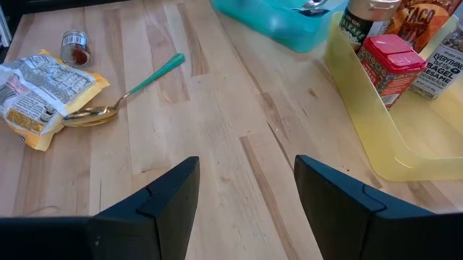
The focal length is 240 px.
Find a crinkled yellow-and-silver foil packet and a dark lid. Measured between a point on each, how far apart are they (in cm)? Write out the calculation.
Crinkled yellow-and-silver foil packet: pixel (40, 89), depth ≈ 28.8 cm
Dark lid: pixel (74, 45), depth ≈ 36.5 cm
Gap across the image ≈ 8.3 cm
Depth gap = 36.5 − 28.8 = 7.7 cm
Distance = √(gap across the image² + depth gap²) = √(8.3² + 7.7²) = 11.3 cm
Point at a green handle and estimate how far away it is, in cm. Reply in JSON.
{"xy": [160, 71], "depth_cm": 36.8}
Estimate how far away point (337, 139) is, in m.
0.298
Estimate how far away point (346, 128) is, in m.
0.308
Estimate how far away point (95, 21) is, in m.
0.459
